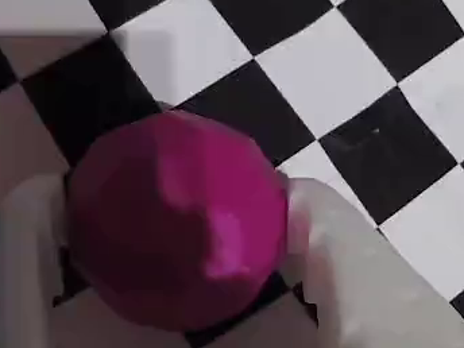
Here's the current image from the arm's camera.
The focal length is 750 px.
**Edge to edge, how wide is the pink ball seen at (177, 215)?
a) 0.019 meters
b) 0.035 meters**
b) 0.035 meters

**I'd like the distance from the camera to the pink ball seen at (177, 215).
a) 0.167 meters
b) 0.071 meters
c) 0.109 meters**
c) 0.109 meters

